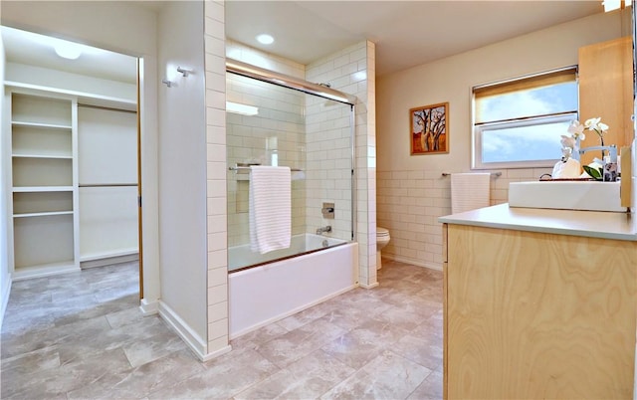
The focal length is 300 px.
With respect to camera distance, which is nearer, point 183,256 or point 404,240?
point 183,256

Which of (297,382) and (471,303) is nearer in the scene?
(471,303)

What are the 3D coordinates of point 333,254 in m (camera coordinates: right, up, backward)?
(0.14, -0.49, -2.68)

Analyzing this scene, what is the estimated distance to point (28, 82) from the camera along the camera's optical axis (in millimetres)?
3162

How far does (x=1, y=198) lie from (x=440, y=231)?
4.13m

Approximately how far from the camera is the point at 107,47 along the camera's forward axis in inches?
84.5

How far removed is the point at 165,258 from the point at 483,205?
9.65 feet

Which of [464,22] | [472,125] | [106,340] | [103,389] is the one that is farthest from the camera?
[472,125]

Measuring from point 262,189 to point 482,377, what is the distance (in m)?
1.70

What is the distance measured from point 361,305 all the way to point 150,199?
1890mm

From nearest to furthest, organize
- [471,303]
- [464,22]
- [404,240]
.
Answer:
[471,303]
[464,22]
[404,240]

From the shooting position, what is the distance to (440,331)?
1998 mm

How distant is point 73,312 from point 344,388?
2218 millimetres

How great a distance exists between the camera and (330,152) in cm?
315

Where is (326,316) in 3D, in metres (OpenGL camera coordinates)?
(0.06, -0.89, -2.25)

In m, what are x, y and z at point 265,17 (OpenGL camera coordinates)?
(-0.44, 1.52, -2.47)

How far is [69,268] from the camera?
11.0ft

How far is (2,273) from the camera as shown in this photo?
2.40 meters

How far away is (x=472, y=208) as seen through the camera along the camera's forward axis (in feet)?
9.95

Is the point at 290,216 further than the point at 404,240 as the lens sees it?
No

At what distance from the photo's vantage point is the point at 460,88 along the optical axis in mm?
3225

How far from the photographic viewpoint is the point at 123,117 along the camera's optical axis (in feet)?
12.7

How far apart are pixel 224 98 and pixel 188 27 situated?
527mm
